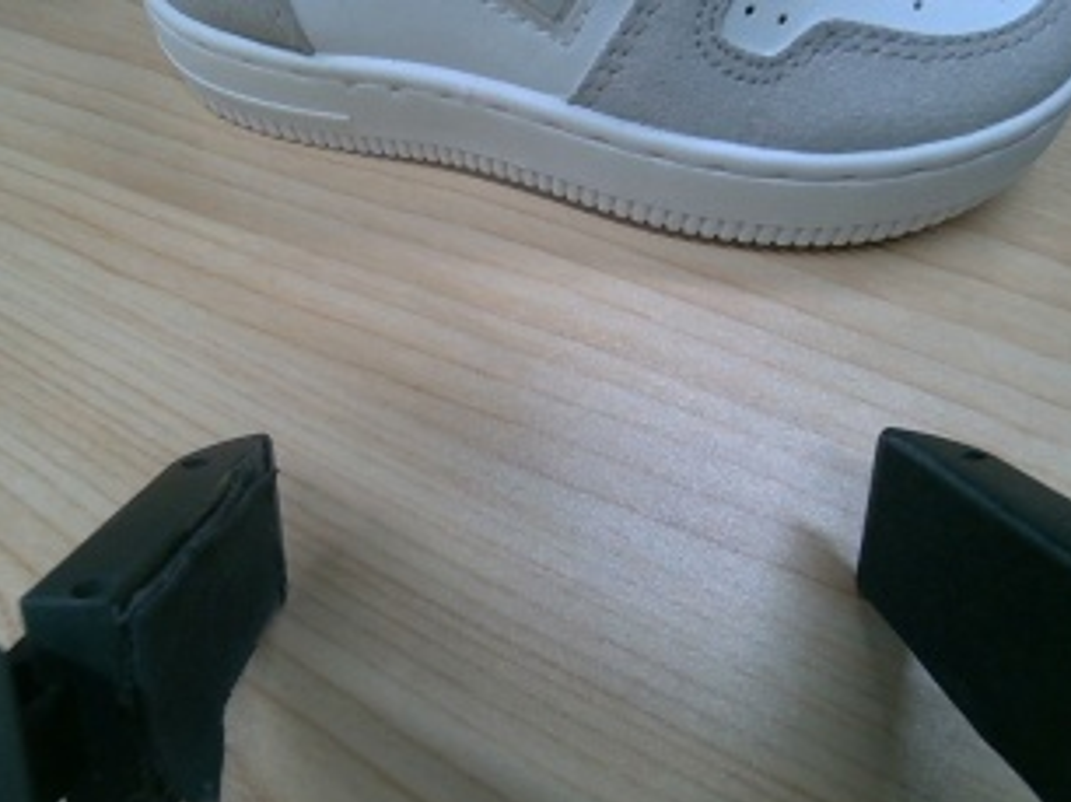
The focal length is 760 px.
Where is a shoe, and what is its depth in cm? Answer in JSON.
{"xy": [743, 120], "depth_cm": 11.5}
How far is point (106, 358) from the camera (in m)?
0.123
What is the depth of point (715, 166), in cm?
11.9
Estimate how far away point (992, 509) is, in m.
0.070
